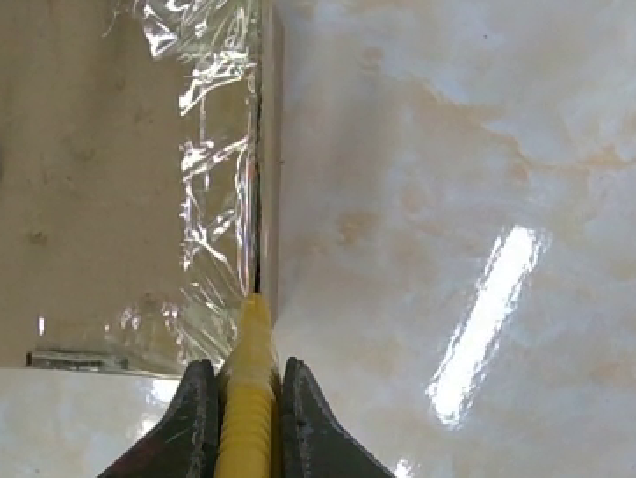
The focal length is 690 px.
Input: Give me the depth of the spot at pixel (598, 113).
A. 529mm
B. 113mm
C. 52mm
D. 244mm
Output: D. 244mm
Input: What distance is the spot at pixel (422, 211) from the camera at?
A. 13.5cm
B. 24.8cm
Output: B. 24.8cm
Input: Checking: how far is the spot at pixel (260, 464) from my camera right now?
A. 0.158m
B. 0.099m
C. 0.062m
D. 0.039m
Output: B. 0.099m
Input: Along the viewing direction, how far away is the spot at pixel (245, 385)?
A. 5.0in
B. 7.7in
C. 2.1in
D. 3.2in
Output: A. 5.0in
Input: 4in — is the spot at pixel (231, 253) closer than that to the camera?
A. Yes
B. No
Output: B. No
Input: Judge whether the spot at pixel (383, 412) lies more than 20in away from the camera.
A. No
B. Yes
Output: A. No
